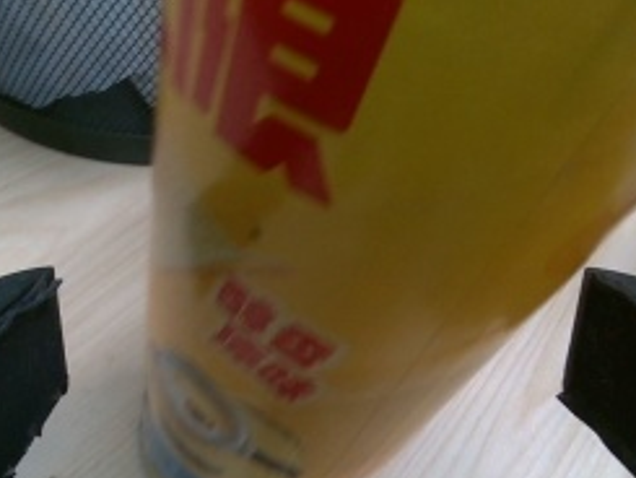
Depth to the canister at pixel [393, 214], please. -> 3 inches
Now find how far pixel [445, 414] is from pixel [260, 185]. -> 6 inches
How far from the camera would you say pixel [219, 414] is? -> 4 inches
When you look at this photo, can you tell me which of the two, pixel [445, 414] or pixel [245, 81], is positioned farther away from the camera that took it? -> pixel [445, 414]
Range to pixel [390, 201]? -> 3 inches
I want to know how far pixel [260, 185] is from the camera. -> 3 inches
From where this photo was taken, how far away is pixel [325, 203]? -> 3 inches
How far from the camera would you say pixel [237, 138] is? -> 3 inches
